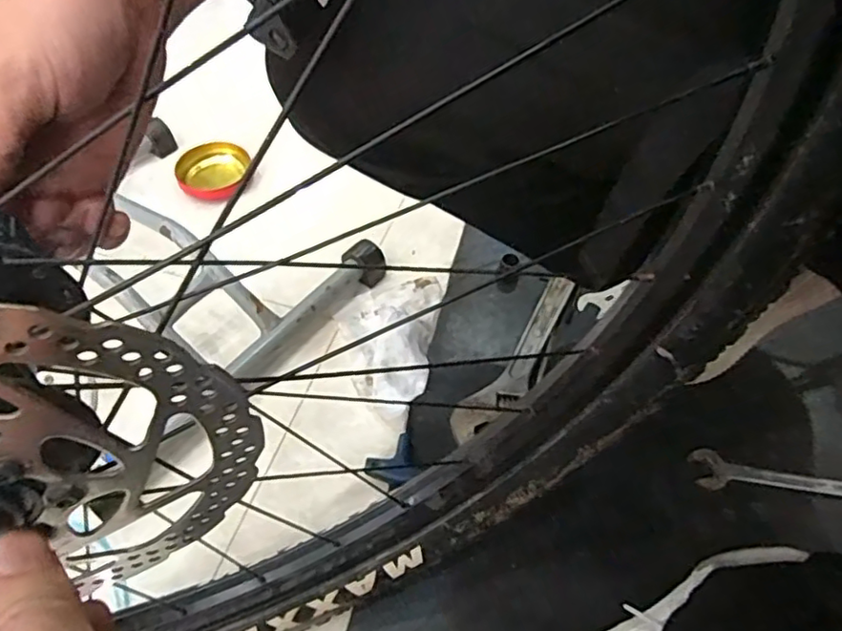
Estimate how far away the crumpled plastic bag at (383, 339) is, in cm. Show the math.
Opposite edges: (389, 282), (389, 417)
Real size ≈ 14.4 cm
Size in the image = 417 - 282 = 135 px
Focal length ≈ 600 px
Depth = focal length × real size / size in the image = 600 × 14.4 / 135 = 64.0 cm
